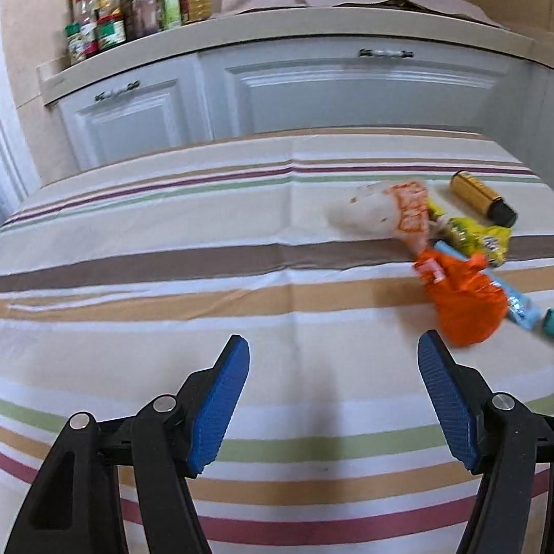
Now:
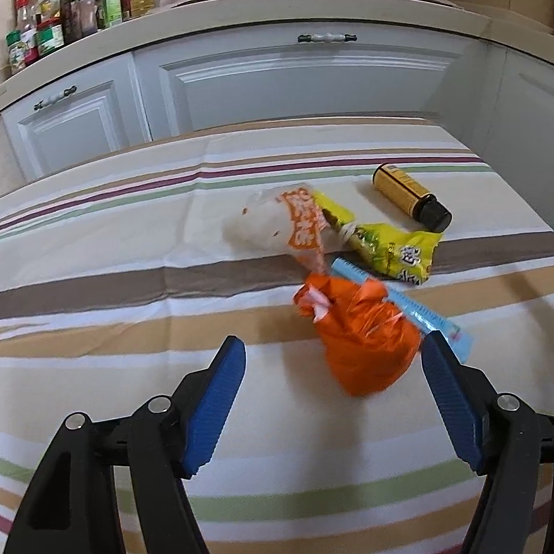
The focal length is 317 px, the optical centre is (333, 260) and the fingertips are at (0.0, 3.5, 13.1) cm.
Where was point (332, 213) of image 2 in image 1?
[429, 206]
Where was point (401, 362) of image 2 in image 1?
[495, 320]
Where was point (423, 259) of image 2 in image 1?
[501, 247]
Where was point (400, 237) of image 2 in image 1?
[480, 230]
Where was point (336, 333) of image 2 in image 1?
[450, 293]
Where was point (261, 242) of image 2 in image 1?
[369, 227]
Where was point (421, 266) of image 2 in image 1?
[499, 252]
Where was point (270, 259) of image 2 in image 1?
[376, 242]
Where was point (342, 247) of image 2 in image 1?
[435, 235]
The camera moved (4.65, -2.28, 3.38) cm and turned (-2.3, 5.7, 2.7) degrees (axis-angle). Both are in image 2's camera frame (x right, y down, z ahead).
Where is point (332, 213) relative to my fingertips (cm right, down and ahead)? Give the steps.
Same point in image 1: (429, 206)
Lens distortion: too large to triangulate
Estimated depth ≈ 19.1 cm
Right of the camera = (x − centre x) × depth / focal length = (332 − 333) × 19.1 / 317 = -0.1 cm
Down from the camera = (y − centre y) × depth / focal length = (213 − 260) × 19.1 / 317 = -2.8 cm
Offset = (right, down, depth) − fingertips = (-0.1, -2.8, 19.1) − (0.0, 3.5, 13.1) = (-0.1, -6.3, 6.0) cm
Between the fingers? no
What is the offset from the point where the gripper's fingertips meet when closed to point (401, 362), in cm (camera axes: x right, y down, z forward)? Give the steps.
Same point in image 1: (495, 320)
Lens distortion: large, but it mostly cancels out here
Without the rotation = (495, 320) rotated by (2.3, -5.7, -2.7) degrees = (458, 298)
Shift in y = 298 − 362 = -64 px
Pixels from centre = 298 − 260 = 38 px
Depth = (focal length × move down − pixels from centre × move ahead) / shift = (317 × (-2.28) − 38 × 3.38) / (-64) = (-722.76 − 128.44) / (-64) = -851.2 / (-64) = 13.3 cm
Right of the camera ≈ 3.0 cm
Down from the camera ≈ 4.5 cm
Offset = (right, down, depth) − fingertips = (3.0, 4.5, 13.3) − (0.0, 3.5, 13.1) = (3.0, 1.0, 0.2) cm
Between the fingers? maybe
